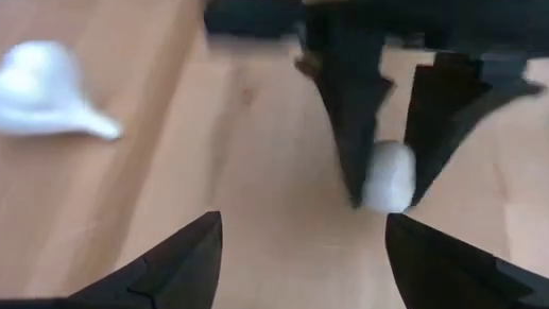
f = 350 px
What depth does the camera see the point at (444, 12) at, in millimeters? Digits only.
121

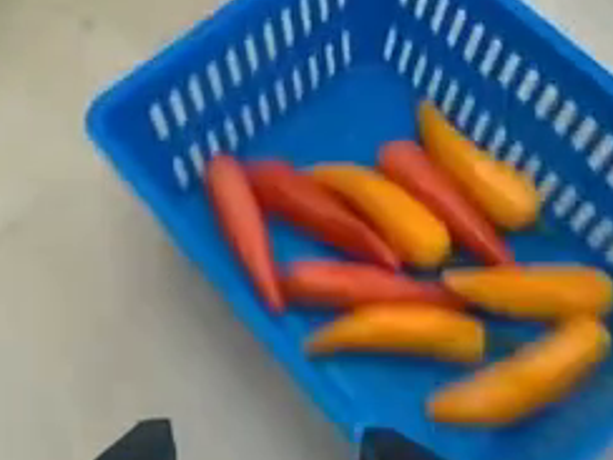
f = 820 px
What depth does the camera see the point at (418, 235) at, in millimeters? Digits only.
252

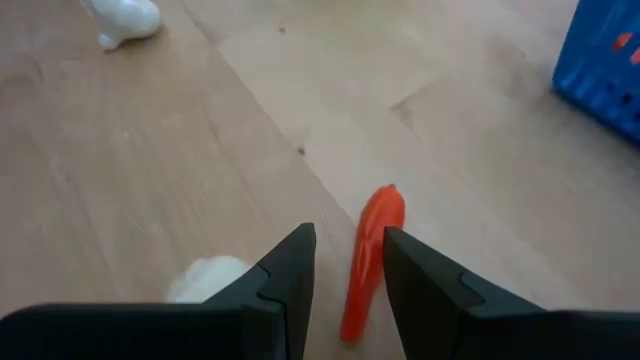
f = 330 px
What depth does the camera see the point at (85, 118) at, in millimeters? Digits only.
176

